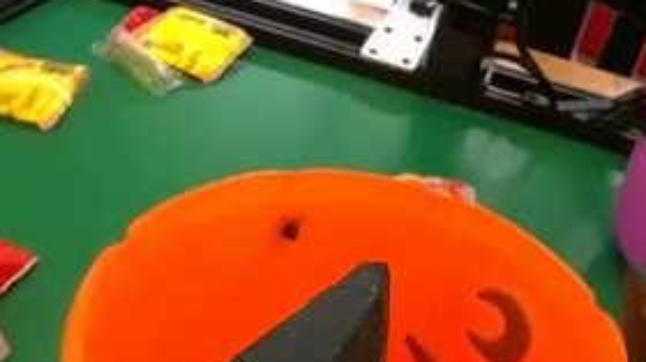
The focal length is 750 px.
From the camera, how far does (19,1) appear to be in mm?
654

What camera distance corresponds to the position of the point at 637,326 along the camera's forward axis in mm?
93

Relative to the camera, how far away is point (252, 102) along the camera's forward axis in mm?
599

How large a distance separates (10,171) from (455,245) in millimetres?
310

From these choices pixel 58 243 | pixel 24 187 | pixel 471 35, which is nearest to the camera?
pixel 58 243

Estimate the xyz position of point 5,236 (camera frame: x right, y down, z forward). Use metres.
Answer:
(-0.174, 0.031, 0.438)

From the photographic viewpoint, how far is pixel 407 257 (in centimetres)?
30.6

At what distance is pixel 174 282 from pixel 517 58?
0.51 meters

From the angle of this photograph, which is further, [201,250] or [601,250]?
[601,250]

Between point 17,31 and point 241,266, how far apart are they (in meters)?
0.42

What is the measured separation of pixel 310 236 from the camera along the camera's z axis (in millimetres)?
303

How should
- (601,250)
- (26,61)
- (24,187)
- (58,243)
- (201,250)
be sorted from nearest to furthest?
(201,250)
(58,243)
(24,187)
(601,250)
(26,61)

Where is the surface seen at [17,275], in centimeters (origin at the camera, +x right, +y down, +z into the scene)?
(-15.7, 4.9, 40.9)

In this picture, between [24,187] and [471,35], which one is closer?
[24,187]

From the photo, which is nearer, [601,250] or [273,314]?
[273,314]

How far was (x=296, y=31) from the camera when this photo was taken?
68.6 cm

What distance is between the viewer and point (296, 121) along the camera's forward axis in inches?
23.11

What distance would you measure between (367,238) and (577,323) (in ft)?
0.29

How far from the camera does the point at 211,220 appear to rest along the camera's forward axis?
0.910ft

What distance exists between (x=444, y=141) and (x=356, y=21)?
188 millimetres

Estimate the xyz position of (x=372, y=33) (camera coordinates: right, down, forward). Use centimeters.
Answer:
(4.9, -14.0, 70.6)

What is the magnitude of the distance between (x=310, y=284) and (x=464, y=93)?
38.1cm

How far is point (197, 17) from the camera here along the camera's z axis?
0.67 meters
